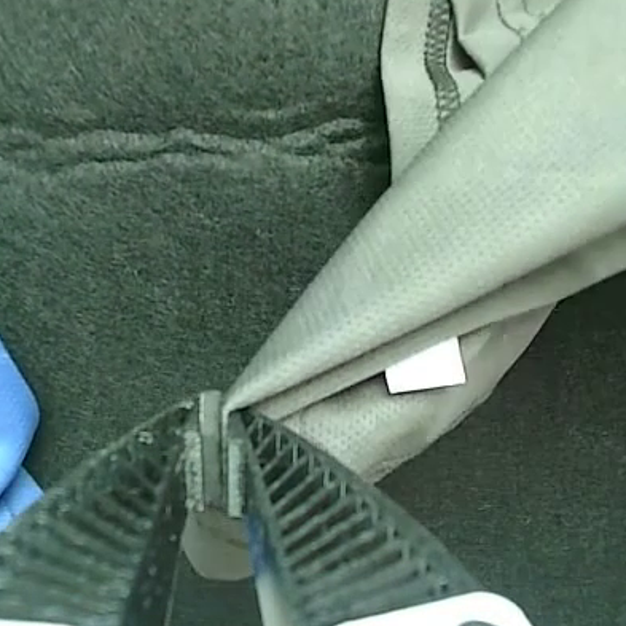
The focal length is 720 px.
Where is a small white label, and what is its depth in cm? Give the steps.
Pixel: (427, 367)
Endpoints: (384, 377), (462, 360)
Apparent size = √((462 − 384)² + (377 − 360)²) = 80 px
Actual size ≈ 1.7 cm
Depth = focal length × actual size ÷ apparent size = 720 × 1.7 ÷ 80 = 15.3 cm
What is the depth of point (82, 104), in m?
0.188
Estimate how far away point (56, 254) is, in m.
0.197
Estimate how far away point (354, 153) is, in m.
0.187
